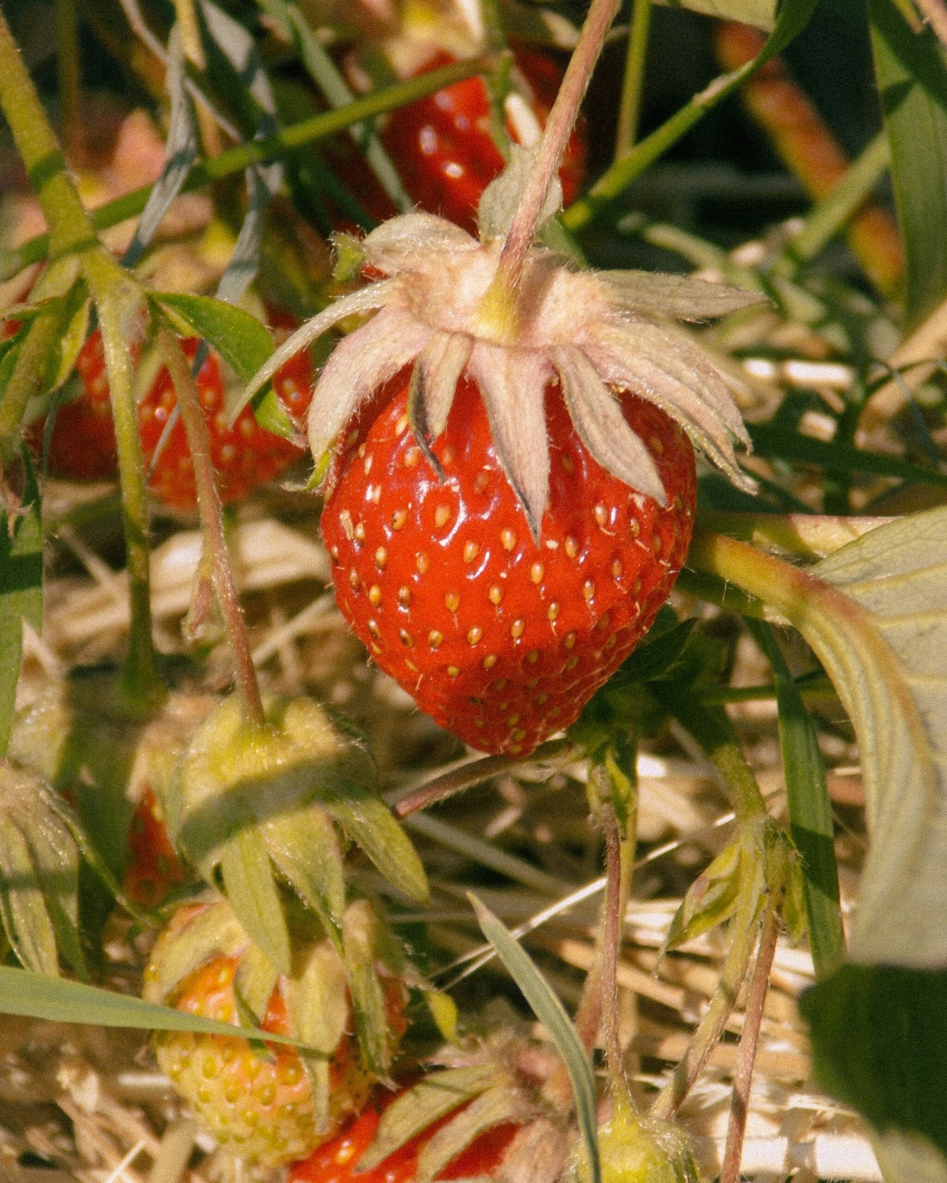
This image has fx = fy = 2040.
I need the width of the unripe green strawberry seen at x=278, y=1003. Answer in millimetres.
=> 20 mm
How wide is the strawberry stem seen at x=211, y=520, for grasping purposes in millimetres?
=> 2 mm
What's the biggest dimension of the strawberry stem seen at x=211, y=520?
(a) 21 mm
(b) 34 mm
=> (b)
what is distance between the strawberry stem seen at x=211, y=520 and the green leaf seen at x=807, y=808
(a) 56 mm
(b) 31 mm
=> (a)
Depth reading at the green leaf seen at x=807, y=808?
(a) 173 mm
(b) 99 mm
(c) 33 mm
(d) 57 mm
=> (a)
